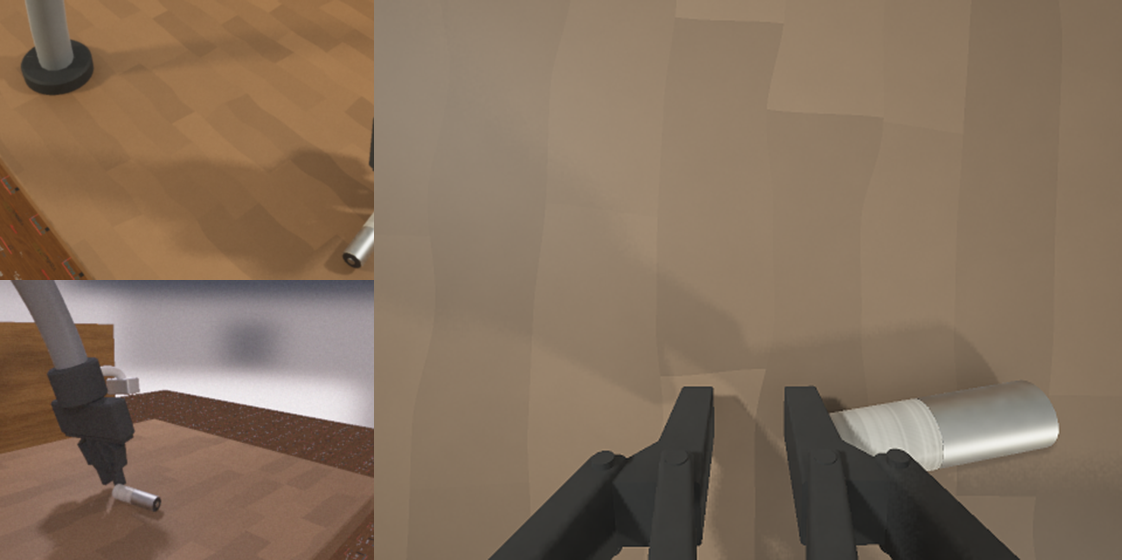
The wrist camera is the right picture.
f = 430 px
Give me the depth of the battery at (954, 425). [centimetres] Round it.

Around 12 centimetres.

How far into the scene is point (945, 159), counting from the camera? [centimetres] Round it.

Around 15 centimetres.

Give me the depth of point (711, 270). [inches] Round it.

Around 5 inches.

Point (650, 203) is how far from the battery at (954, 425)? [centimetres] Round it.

Around 11 centimetres.

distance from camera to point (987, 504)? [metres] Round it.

Around 0.15 metres.

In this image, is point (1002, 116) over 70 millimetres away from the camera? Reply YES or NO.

YES.

